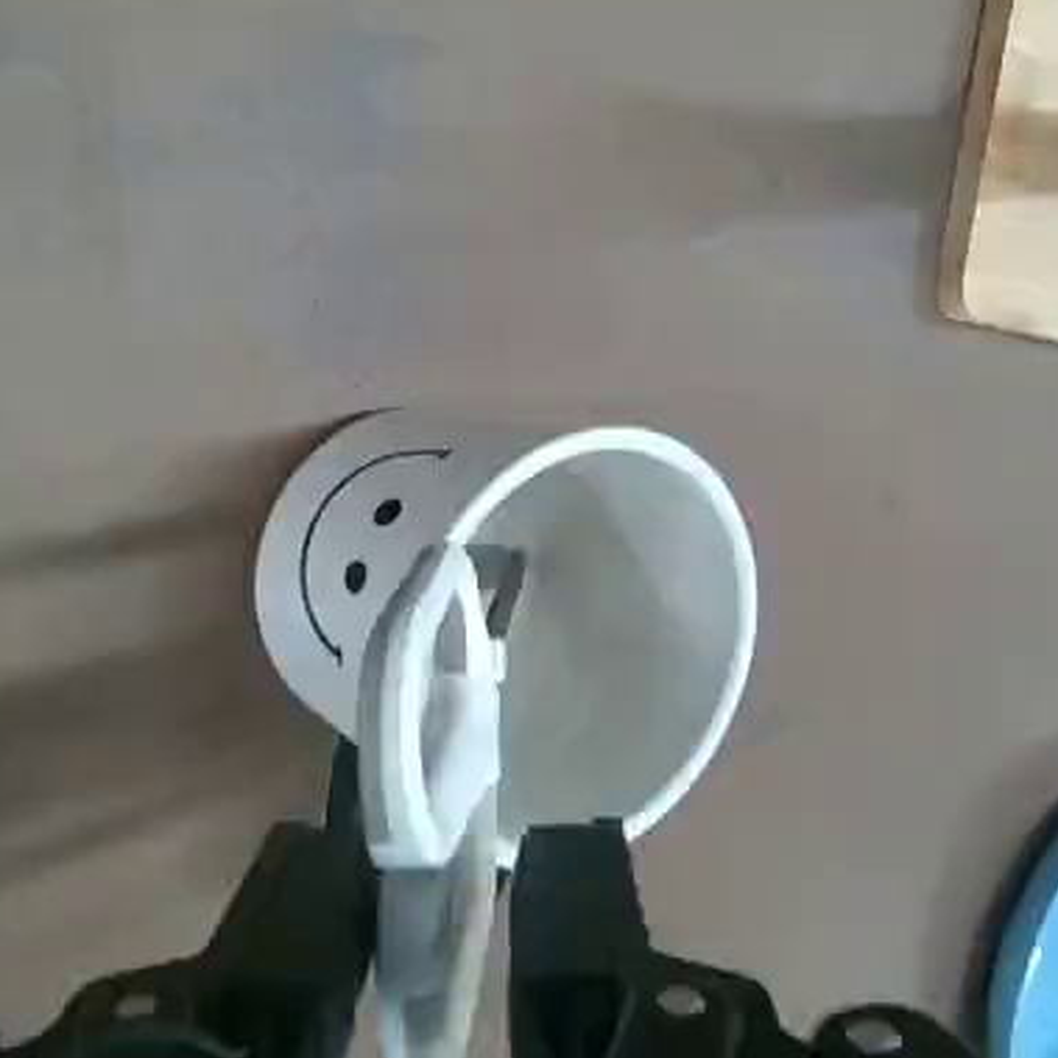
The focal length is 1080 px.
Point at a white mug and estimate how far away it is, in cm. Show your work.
Position in the image: (632, 632)
Opposite edges: (329, 439), (714, 753)
Apparent span = √((714 − 329)² + (753 − 439)²) = 497 px
Real span ≈ 11.9 cm
Distance = focal length × real span / apparent span = 1080 × 11.9 / 497 = 25.9 cm
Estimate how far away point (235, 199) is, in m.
0.251
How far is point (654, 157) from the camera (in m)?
0.320
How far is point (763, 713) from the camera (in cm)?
39.7
